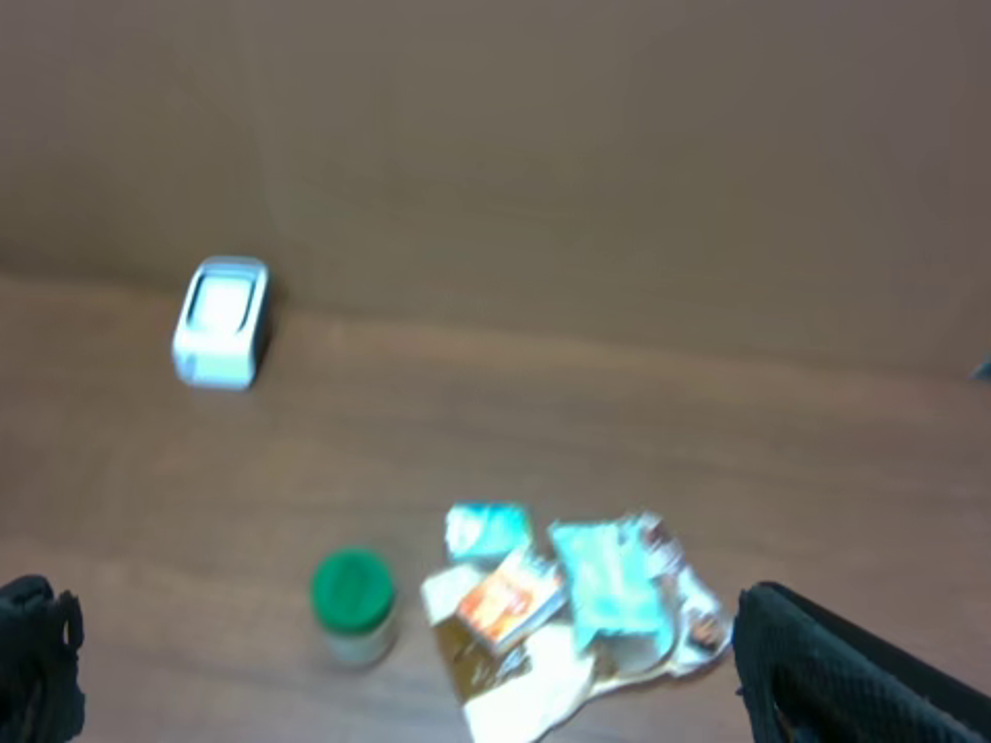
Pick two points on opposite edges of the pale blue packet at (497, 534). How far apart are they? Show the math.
True size: about 7.7 cm
Edge pixels: (446, 534), (531, 534)
Size in pixels = 531 - 446 = 85 px
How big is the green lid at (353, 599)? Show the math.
True size: about 6.4 cm
Edge pixels: (353, 550), (353, 632)
Size in pixels = 632 - 550 = 82 px
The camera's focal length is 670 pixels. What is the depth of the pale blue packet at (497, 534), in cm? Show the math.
Depth = focal length * true size / size in pixels = 670 * 7.7 / 85 = 60.7 cm
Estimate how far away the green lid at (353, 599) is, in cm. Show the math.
Depth = focal length * true size / size in pixels = 670 * 6.4 / 82 = 52.3 cm
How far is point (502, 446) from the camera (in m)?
0.716
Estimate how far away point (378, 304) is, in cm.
86.0
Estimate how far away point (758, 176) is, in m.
0.632
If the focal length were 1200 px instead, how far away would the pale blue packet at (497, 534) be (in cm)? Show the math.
Depth = focal length * true size / size in pixels = 1200 * 7.7 / 85 = 108.7 cm
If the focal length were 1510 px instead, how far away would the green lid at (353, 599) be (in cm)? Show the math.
Depth = focal length * true size / size in pixels = 1510 * 6.4 / 82 = 117.9 cm
